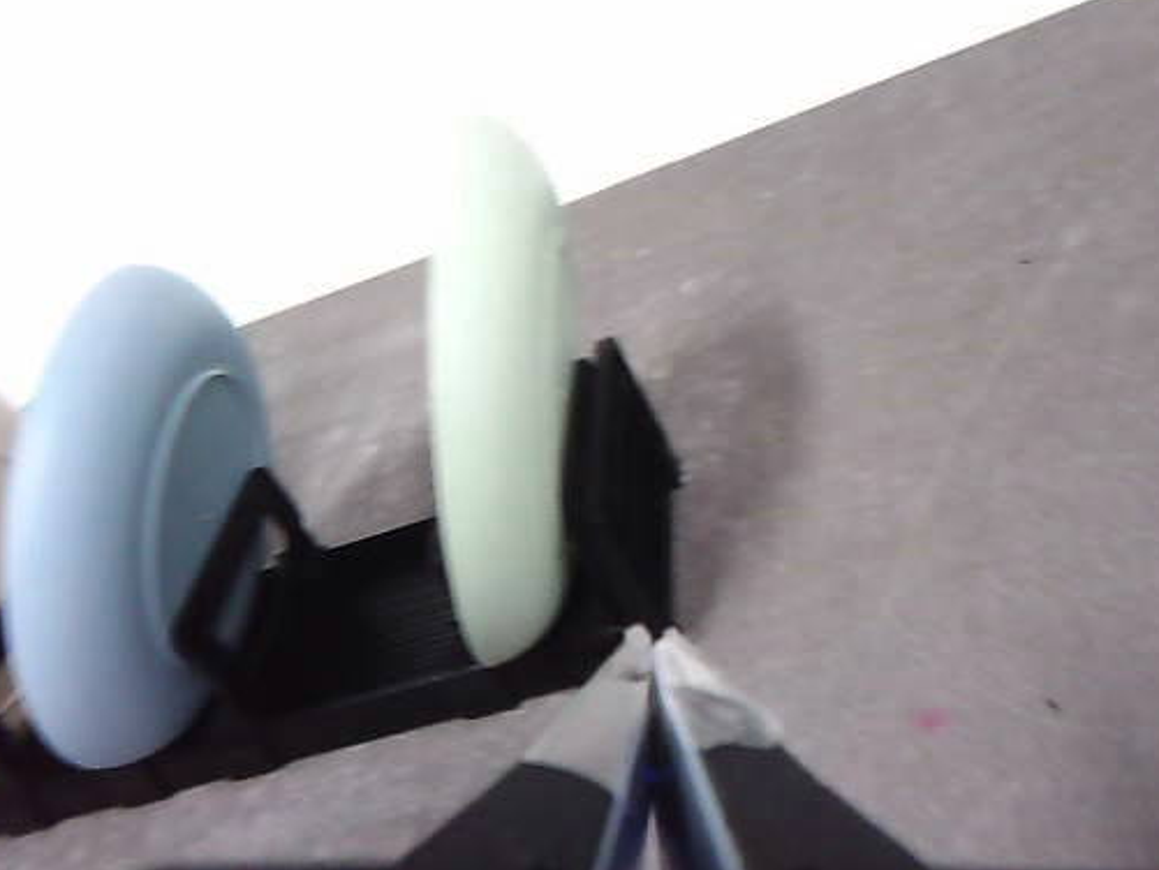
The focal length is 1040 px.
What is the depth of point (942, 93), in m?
0.664
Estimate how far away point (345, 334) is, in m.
0.742
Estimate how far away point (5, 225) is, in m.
0.799
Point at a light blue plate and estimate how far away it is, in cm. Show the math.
Pixel: (144, 419)
Opposite edges: (62, 756), (185, 281)
Size in pixels = √((185 − 62)² + (756 − 281)²) = 491 px
Real size ≈ 17.7 cm
Distance from the camera = focal length × real size ÷ size in pixels = 1040 × 17.7 ÷ 491 = 37.5 cm
